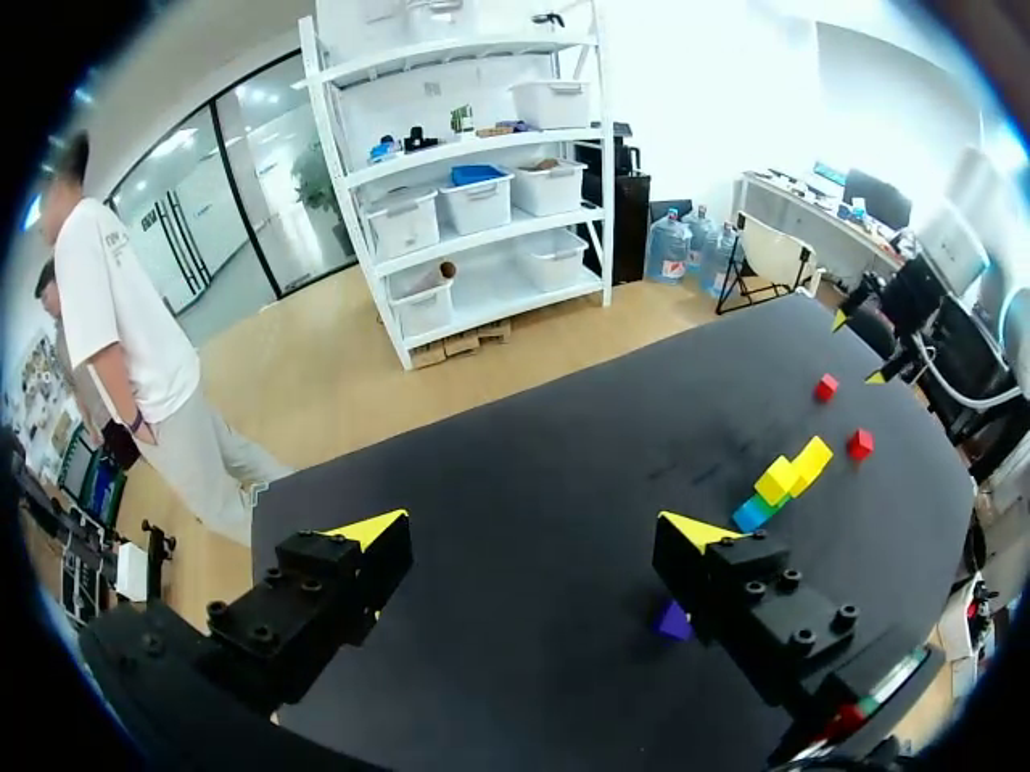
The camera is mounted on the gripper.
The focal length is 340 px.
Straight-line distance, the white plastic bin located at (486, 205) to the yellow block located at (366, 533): 55.0 in.
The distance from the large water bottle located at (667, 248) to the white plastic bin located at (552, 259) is 30.6 in.
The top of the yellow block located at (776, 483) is 3.5 in above the table.
